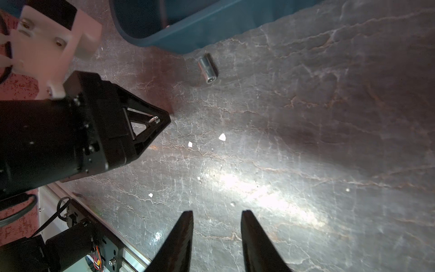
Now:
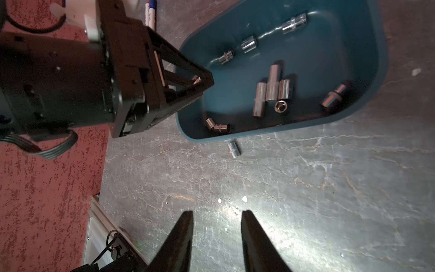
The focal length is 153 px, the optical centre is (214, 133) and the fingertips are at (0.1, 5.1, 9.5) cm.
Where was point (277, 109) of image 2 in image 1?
out of view
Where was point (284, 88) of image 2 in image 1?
out of view
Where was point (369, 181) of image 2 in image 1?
[401, 85]
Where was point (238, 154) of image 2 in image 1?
[213, 75]
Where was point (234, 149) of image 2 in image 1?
[207, 67]
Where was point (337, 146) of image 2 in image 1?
[360, 39]
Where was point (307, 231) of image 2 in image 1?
[303, 166]
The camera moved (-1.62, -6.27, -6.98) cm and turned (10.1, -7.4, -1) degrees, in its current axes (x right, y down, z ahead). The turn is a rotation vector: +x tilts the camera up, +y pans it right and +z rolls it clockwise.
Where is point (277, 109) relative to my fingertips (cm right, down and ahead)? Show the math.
Match in image 1: out of view, so can't triangulate
Depth by eye ≈ 20.8 cm
Right of the camera ≈ 8.6 cm
Down from the camera ≈ -3.0 cm
From the fingertips = (right, down, depth) - fingertips = (8.6, -3.0, 20.8) - (0.1, 5.1, 9.5) = (8.5, -8.1, 11.3) cm
Between the fingers? no
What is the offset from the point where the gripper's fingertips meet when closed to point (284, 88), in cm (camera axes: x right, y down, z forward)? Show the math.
Match in image 1: out of view, so can't triangulate
Depth by eye ≈ 20.7 cm
Right of the camera ≈ 9.5 cm
Down from the camera ≈ -5.6 cm
From the fingertips = (right, down, depth) - fingertips = (9.5, -5.6, 20.7) - (0.1, 5.1, 9.5) = (9.4, -10.7, 11.2) cm
Between the fingers? no
